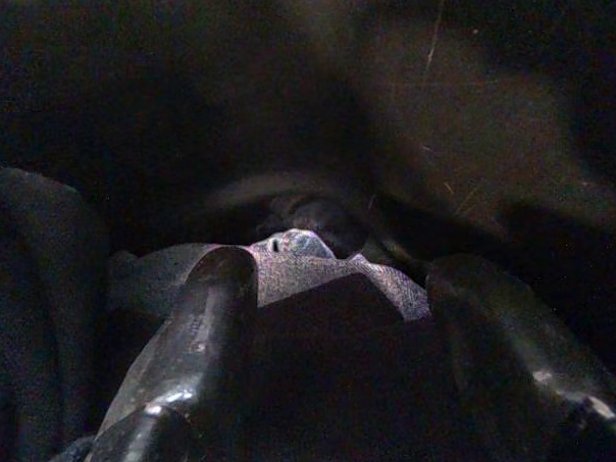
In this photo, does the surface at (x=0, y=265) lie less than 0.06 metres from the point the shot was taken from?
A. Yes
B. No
B
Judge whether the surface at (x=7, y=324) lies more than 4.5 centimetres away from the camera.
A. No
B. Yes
B
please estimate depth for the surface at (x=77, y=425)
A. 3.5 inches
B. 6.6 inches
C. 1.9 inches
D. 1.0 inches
A
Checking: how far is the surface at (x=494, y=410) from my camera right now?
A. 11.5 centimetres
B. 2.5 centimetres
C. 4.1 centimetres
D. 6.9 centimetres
D
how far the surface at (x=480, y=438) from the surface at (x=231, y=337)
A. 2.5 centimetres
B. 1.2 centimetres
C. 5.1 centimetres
C
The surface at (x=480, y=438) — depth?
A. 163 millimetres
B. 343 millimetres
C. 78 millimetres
C
